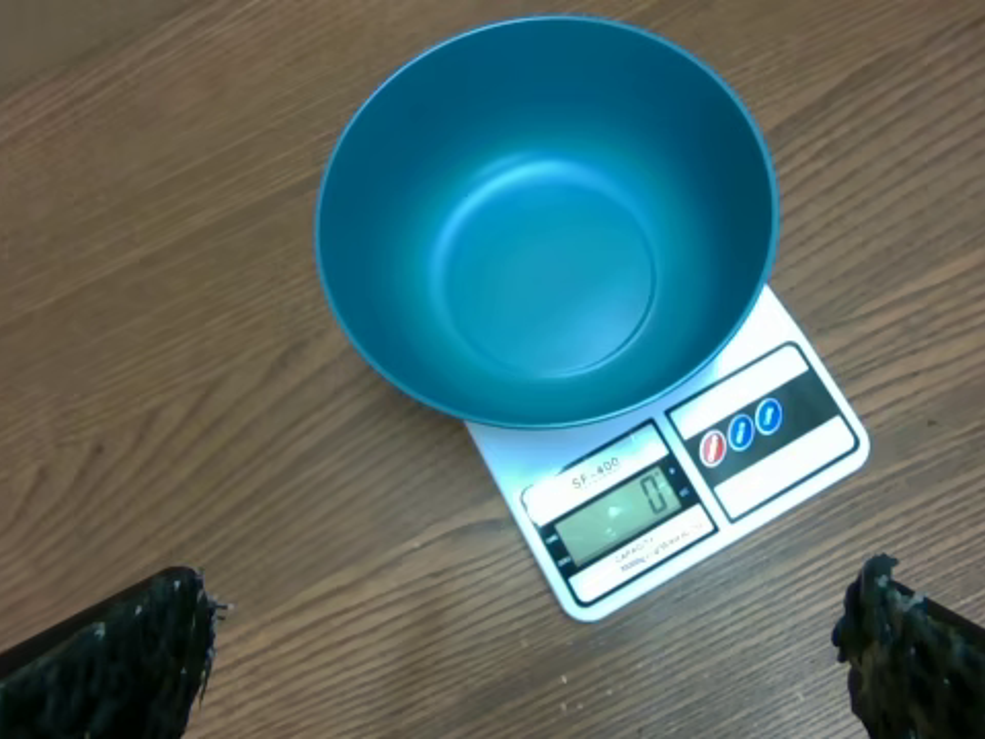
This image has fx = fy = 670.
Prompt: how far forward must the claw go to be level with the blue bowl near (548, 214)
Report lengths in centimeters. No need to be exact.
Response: 24 centimeters along the approach axis.

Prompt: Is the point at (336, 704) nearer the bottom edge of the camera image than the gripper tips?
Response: Yes.

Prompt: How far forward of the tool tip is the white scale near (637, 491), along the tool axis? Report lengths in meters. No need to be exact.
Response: 0.17 meters forward.

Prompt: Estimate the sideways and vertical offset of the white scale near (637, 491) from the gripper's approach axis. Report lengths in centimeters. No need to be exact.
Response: You'd move 4 centimeters right and 10 centimeters down.

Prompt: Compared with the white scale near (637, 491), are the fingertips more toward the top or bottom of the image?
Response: The fingertips are closer to the bottom edge than the white scale near (637, 491).

